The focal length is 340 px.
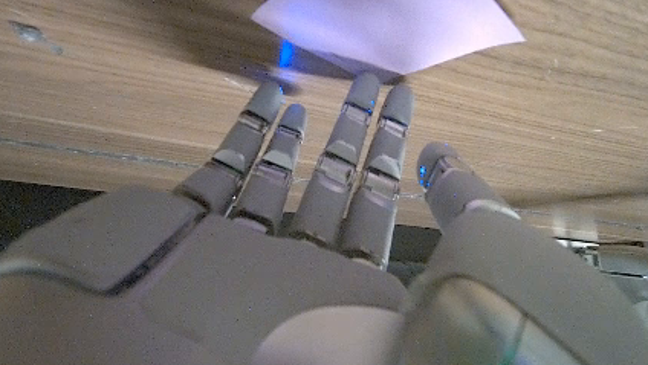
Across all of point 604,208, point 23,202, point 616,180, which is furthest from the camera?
point 23,202

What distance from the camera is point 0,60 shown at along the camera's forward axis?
183mm

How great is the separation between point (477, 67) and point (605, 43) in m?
0.046

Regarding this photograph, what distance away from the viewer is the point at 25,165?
0.411 metres

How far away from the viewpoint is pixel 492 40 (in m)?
0.130

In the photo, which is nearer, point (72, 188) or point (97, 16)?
point (97, 16)

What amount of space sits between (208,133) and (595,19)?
0.240m

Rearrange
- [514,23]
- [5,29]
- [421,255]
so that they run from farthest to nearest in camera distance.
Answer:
[421,255] > [5,29] > [514,23]

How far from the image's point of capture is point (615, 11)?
110 mm

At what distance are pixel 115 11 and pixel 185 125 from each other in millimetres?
125

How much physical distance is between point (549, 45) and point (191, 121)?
21.8 cm

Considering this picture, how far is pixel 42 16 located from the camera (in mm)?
142

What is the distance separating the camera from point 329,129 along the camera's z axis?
9.23 inches

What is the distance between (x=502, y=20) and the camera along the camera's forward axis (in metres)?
0.119

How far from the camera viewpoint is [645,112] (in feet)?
0.575

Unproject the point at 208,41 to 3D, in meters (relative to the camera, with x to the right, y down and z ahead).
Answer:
(-0.051, -0.058, 0.150)

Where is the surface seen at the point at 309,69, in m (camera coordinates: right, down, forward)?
(-0.007, -0.051, 0.163)

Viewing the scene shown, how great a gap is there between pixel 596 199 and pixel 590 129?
0.768 feet

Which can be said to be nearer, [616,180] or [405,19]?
[405,19]

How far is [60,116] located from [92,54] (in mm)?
121

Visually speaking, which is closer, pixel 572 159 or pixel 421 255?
pixel 572 159

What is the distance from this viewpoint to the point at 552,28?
0.398 ft

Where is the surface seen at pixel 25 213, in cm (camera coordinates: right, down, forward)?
(-42.3, 3.9, 49.4)
